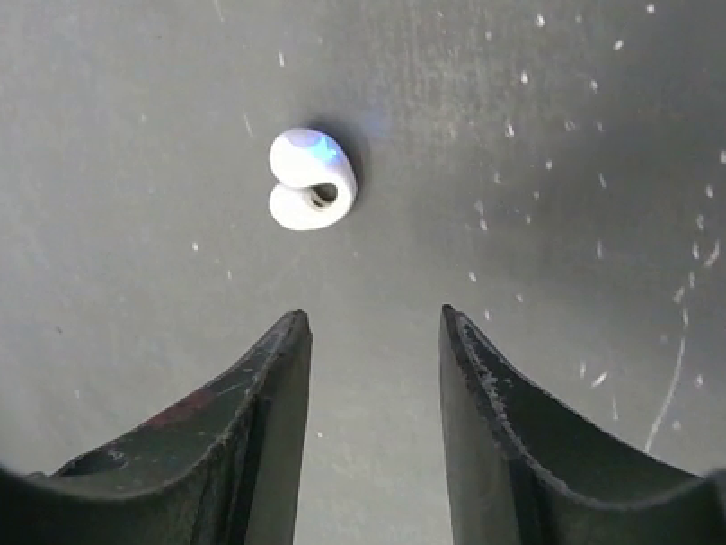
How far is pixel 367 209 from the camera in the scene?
0.182 meters

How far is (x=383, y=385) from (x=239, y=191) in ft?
0.232

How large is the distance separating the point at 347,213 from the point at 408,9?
0.186ft

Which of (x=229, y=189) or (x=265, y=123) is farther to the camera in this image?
(x=229, y=189)

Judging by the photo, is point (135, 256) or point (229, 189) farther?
point (135, 256)

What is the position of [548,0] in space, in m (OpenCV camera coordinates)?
(0.036, -0.053, 0.132)

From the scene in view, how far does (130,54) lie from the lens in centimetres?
21.2

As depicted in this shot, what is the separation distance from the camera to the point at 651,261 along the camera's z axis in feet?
0.466

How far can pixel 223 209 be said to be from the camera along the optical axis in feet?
0.709

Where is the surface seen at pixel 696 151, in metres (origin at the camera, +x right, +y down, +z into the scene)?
(0.062, -0.023, 0.128)

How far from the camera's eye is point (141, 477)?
0.223 feet

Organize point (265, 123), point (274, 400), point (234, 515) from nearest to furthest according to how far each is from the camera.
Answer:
point (234, 515), point (274, 400), point (265, 123)

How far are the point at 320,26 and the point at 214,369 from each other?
5.39 inches

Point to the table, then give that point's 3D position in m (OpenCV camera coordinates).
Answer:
(681, 62), at (0.058, -0.038, 0.123)

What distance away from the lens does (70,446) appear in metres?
0.366

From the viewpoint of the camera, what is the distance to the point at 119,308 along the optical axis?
27.9cm

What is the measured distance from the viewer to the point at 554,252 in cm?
15.5

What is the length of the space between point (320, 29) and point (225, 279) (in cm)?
9.4
